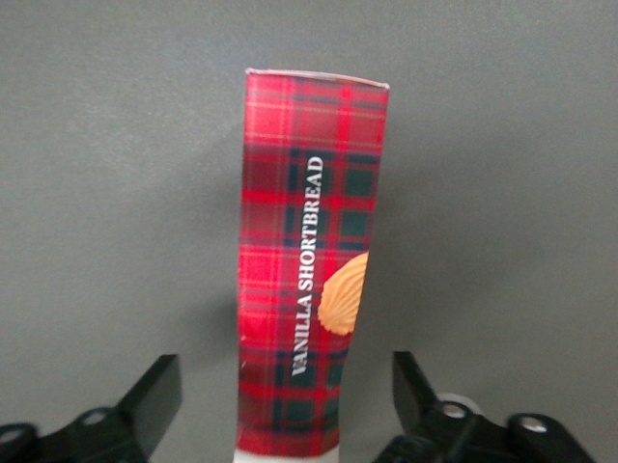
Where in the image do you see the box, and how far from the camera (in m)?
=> (309, 241), 0.12 meters
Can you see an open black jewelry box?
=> No
